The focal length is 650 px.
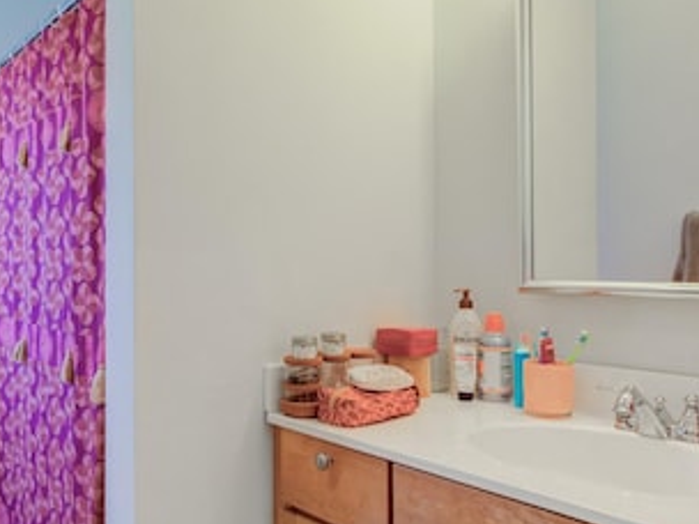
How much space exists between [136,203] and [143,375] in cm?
35

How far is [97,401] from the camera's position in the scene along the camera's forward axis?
1.40 meters

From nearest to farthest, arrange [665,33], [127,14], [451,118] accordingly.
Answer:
1. [127,14]
2. [665,33]
3. [451,118]

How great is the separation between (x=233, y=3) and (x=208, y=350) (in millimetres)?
763

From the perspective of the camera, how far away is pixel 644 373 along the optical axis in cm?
150

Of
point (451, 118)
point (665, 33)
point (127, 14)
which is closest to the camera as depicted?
point (127, 14)

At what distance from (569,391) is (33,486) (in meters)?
1.43

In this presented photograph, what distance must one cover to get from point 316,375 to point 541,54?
92 cm

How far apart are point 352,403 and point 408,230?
1.93ft

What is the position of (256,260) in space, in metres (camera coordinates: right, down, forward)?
(-0.22, 0.00, 1.44)

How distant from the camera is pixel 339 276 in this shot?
5.28 ft

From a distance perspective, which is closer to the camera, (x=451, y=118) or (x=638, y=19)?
(x=638, y=19)

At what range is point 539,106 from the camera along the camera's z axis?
5.43ft

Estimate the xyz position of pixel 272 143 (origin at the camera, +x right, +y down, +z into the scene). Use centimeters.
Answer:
(-19, -27, 148)

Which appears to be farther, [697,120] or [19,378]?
[19,378]

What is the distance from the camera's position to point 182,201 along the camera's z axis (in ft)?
4.31

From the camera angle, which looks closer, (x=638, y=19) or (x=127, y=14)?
(x=127, y=14)

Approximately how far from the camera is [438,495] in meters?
1.15

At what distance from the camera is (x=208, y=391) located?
1.36 metres

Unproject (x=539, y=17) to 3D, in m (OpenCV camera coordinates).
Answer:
(0.42, -0.57, 1.65)

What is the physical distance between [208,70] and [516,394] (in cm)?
102

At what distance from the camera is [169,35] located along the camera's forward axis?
4.24 feet

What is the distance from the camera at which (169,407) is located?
1.29 m
